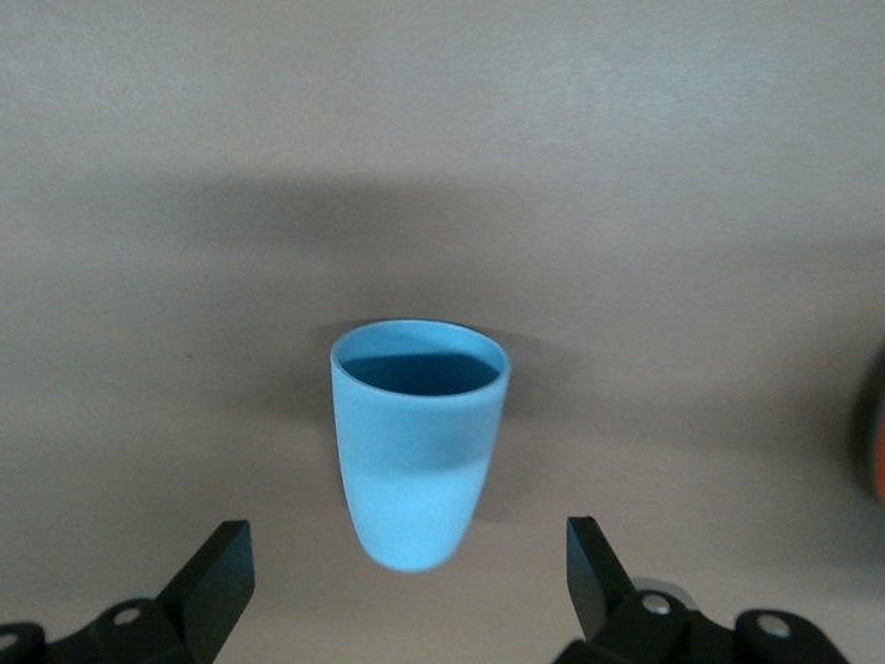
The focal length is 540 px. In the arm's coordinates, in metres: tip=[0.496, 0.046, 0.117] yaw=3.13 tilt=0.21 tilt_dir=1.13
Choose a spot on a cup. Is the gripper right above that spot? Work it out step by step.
Cup: pixel (418, 444)
Going straight down, the gripper lands at: (431, 434)
Gap right in the image ~ -0.006 m
Gap up in the image ~ -0.005 m
Image right, in the arm's axes = (cos(yaw), sin(yaw)) = (cos(3.13), sin(3.13)) = (-1.000, 0.012)
Image up, in the arm's axes = (-sin(yaw), cos(yaw)) = (-0.012, -1.000)
Move = gap right * image right + gap up * image up = -0.006 * (-1.000, 0.012) + (-0.005) * (-0.012, -1.000) = (0.006, 0.005) m
Target = tip + move = (0.496, 0.046) + (0.006, 0.005) = (0.502, 0.051) m
Length of the move = sqrt(0.006**2 + 0.005**2) = 0.008 m
Lined up (within 0.02 m)? 0.008 < 0.02, so yes
